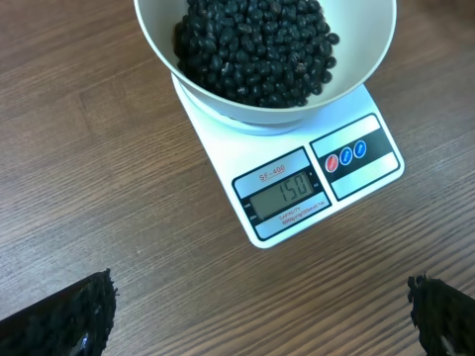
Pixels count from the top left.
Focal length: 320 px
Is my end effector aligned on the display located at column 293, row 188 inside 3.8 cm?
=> No.
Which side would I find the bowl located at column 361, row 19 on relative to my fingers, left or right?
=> Right.
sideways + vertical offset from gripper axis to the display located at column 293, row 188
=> Right by 1.8 cm, down by 5.2 cm.
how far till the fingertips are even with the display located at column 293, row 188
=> About 16.5 cm.
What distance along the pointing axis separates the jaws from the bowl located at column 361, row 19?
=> About 20.1 cm.
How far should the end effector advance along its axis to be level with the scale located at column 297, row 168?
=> About 17.3 cm.
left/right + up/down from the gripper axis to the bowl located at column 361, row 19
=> Right by 6.9 cm, up by 7.4 cm.
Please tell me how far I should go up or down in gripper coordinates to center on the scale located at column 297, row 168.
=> Down by 3.8 cm.
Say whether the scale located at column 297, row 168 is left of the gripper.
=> No.
